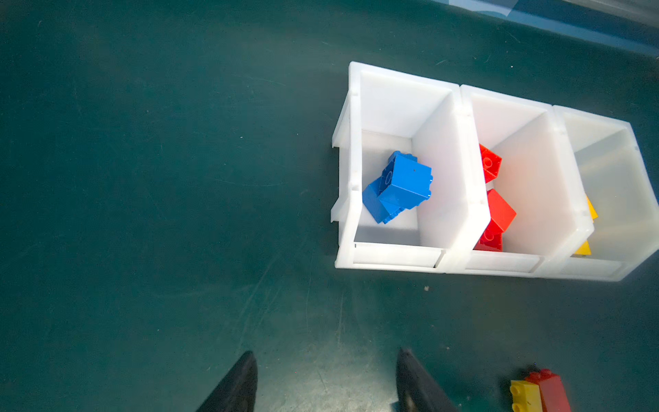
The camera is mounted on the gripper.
- Which way should I push the blue lego located at (396, 192) to get it farther from the yellow brick located at (525, 391): left or right, from the camera's view?
- Left
- If a sideways scanning beam hits the blue lego located at (396, 192) after the yellow brick located at (525, 391), is it travelling toward the right or left?
- Left
- Scanning this photo from top to bottom, which of the yellow brick located at (525, 391) or the blue lego located at (396, 192) do you reach last?
- The yellow brick
